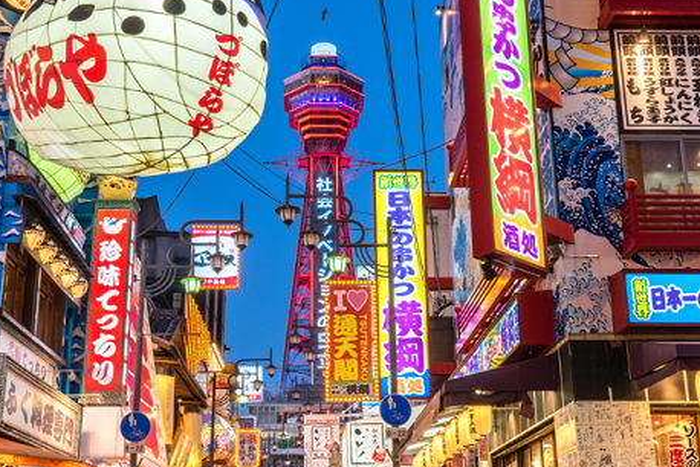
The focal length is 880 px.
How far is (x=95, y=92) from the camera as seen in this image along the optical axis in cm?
648

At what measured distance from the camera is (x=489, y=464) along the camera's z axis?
21446 mm

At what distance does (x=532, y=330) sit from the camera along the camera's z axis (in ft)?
48.7

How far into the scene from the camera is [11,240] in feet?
53.5

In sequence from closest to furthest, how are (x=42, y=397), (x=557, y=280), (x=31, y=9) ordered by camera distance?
1. (x=31, y=9)
2. (x=557, y=280)
3. (x=42, y=397)

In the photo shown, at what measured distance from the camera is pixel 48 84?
260 inches

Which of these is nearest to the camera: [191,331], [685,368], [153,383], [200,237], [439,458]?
[685,368]

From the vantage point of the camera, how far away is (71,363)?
21.7 meters

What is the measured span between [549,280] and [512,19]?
4.43 metres

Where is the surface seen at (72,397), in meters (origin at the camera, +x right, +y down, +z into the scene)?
(-6.65, 3.94, 20.87)

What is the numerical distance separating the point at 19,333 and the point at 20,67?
38.1 feet

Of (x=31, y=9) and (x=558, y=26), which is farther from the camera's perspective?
(x=558, y=26)

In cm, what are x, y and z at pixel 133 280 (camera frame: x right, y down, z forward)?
(-597, 129, 2418)

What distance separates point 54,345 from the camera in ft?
68.1

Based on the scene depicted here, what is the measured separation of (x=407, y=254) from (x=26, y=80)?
1702cm

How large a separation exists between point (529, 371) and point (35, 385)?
995cm

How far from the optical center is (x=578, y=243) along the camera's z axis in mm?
14689

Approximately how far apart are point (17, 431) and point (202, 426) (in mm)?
33677

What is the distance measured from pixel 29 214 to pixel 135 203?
3.14m

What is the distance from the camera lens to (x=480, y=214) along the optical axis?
12499mm

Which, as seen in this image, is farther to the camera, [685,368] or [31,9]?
[685,368]

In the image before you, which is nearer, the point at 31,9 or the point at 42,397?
the point at 31,9

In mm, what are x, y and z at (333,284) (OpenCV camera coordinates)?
(-493, 1567, 26850)
